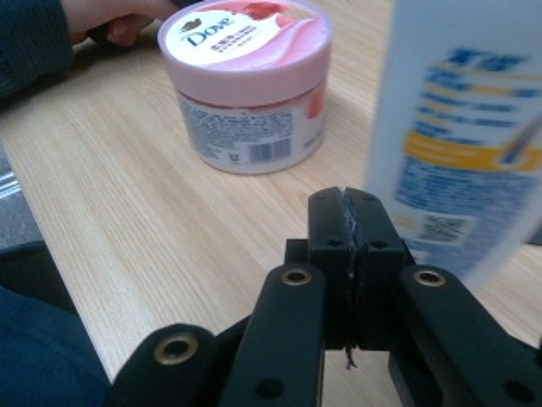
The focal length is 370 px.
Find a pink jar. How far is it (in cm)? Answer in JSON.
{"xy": [246, 48], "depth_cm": 18.9}
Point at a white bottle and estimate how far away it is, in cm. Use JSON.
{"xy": [510, 77], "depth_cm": 7.6}
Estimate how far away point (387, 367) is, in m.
0.15
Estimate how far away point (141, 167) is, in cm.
23.1
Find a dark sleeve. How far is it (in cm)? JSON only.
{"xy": [7, 36], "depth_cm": 24.3}
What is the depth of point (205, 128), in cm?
20.5
